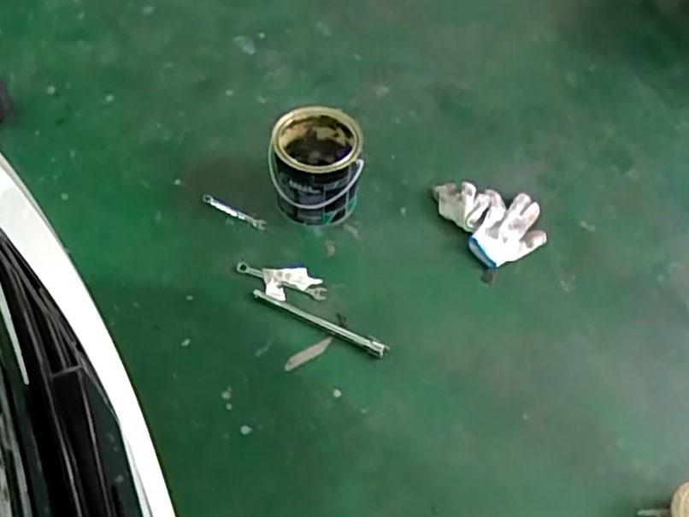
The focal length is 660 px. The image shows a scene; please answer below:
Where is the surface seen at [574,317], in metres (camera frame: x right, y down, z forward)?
(0.408, 0.106, 1.165)

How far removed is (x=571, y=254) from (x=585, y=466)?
405 mm

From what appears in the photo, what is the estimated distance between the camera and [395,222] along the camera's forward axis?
49.24 inches

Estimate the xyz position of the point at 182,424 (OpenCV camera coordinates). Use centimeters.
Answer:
(-23.7, 24.3, 95.7)

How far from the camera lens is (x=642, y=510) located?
3.215ft

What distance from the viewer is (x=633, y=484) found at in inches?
39.66

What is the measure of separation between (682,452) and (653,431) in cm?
5.0

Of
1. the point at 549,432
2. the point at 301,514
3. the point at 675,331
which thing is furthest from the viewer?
the point at 675,331

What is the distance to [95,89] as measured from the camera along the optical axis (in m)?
1.42

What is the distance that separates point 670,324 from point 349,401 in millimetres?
601

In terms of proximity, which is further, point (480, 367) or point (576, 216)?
point (576, 216)

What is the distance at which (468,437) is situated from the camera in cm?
103.2

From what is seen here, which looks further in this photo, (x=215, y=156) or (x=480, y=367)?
(x=215, y=156)

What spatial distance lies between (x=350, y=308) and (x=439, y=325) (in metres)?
0.16

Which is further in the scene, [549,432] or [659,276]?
[659,276]

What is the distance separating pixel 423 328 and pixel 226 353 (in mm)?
333

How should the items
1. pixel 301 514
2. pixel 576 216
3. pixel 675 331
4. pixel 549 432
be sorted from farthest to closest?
pixel 576 216, pixel 675 331, pixel 549 432, pixel 301 514

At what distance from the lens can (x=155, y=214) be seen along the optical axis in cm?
118.0

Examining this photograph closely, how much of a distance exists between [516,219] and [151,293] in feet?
2.21

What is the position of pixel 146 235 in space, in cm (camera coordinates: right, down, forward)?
(-34.9, -4.0, 115.4)

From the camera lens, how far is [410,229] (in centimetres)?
124.7

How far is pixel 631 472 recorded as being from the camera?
1.02 m

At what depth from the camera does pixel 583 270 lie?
123.8 centimetres
